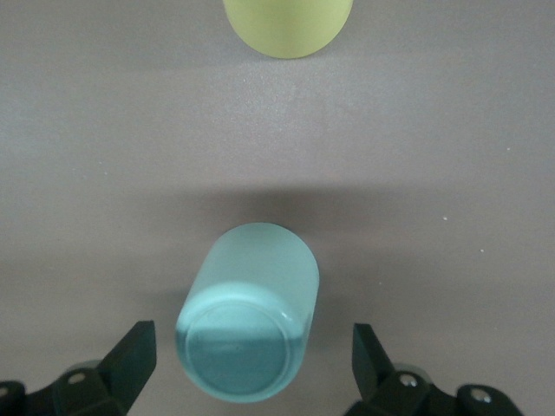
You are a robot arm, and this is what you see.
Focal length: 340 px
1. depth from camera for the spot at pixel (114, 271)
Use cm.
22.6 centimeters
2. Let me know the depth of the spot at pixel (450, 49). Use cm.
19.3 centimeters
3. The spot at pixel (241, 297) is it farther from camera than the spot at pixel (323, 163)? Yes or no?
no
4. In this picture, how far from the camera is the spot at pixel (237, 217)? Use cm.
21.6 centimeters
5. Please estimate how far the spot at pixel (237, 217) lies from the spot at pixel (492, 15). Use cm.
19.0 centimeters
